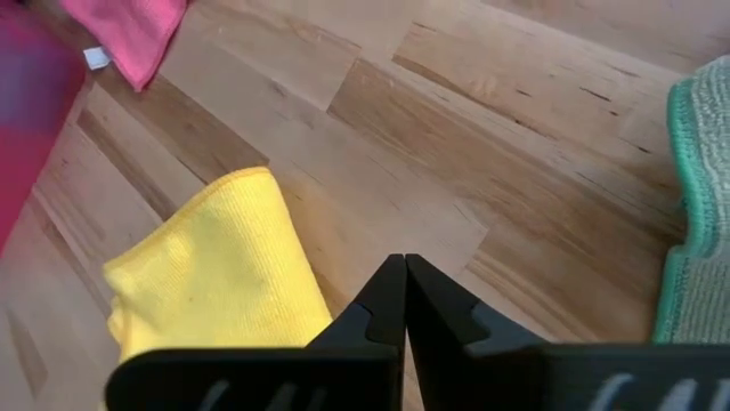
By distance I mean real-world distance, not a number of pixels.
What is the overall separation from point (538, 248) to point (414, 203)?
0.063m

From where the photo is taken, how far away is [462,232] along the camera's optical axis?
181 millimetres

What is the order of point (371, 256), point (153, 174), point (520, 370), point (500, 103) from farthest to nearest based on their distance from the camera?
1. point (153, 174)
2. point (371, 256)
3. point (500, 103)
4. point (520, 370)

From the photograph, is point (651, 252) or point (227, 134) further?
point (227, 134)

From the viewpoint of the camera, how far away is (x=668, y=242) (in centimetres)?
14.5

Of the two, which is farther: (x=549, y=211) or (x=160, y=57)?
(x=160, y=57)

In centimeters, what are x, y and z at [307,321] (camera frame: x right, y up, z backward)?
(-3.3, -6.0, -19.3)

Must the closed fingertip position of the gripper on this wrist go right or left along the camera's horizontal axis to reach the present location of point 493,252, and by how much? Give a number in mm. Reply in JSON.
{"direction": "right", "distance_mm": 47}

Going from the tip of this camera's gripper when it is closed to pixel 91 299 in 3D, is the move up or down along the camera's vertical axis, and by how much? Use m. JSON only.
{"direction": "down", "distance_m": 0.059}

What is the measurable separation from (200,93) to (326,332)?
26.8 cm

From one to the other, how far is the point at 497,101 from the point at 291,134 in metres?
0.125

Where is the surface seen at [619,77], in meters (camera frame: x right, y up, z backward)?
(0.108, 0.057, -0.159)

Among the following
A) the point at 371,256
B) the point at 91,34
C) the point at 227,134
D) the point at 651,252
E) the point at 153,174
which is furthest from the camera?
the point at 91,34

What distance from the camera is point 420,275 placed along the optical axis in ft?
0.289

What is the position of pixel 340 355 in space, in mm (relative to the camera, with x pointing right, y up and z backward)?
(-3, -14, -35)

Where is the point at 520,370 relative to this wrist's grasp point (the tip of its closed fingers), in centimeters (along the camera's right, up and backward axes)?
(0.6, 0.1, 7.0)

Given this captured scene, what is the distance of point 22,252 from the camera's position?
0.364m

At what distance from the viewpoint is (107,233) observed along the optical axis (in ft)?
1.008

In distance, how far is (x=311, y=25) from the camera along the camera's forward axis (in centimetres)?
23.8

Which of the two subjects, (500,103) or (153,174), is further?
(153,174)

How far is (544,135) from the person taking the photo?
17.0cm

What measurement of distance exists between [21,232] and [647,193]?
518 millimetres

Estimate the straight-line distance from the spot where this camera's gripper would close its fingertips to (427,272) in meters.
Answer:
0.018

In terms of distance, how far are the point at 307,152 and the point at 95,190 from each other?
0.226 m

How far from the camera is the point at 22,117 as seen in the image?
33.5 centimetres

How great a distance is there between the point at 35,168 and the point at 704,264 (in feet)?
1.689

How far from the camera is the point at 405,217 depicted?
0.638 ft
